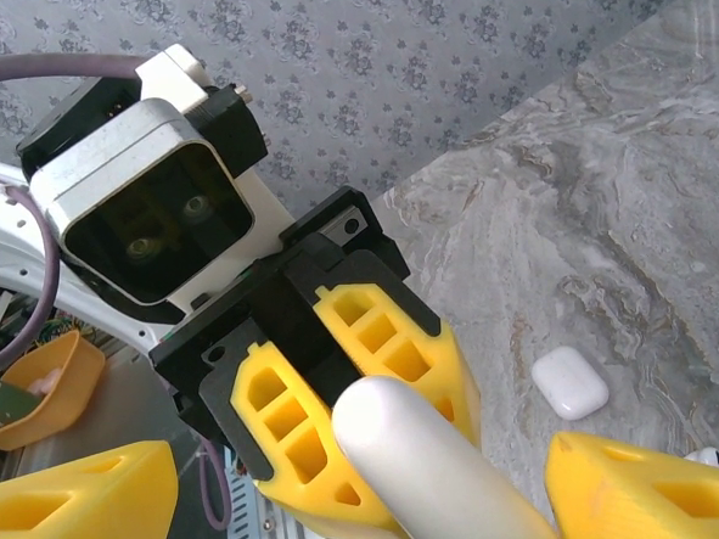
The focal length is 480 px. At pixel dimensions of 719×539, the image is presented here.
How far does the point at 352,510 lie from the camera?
111mm

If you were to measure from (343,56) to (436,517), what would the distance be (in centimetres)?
64.2

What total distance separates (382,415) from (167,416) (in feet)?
2.08

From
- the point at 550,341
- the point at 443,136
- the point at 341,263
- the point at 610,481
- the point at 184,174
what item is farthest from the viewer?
the point at 443,136

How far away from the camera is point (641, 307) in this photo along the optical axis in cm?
40.5

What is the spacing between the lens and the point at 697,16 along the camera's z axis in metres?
0.59

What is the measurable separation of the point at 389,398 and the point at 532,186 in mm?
518

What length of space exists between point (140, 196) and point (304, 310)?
7.1 cm

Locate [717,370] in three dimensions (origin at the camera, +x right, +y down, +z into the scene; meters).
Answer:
(0.263, 0.074, 0.347)

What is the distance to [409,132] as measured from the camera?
2.374 feet

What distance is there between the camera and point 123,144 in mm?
111

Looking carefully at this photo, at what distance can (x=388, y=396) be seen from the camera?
93 mm

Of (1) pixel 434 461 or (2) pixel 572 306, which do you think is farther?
(2) pixel 572 306

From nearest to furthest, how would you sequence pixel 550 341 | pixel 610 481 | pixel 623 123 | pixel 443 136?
pixel 610 481
pixel 550 341
pixel 623 123
pixel 443 136

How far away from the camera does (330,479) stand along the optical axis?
0.377 ft

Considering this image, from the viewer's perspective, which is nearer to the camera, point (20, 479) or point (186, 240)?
point (20, 479)

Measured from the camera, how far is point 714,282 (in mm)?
386

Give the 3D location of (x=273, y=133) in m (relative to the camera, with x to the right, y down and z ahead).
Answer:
(-0.121, -0.191, 0.670)

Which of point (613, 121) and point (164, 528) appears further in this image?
point (613, 121)

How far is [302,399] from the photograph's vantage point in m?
0.13

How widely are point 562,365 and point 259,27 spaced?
516 millimetres

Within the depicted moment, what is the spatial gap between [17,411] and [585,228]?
0.88 metres

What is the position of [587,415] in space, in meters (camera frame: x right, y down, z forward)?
(0.180, 0.115, 0.373)
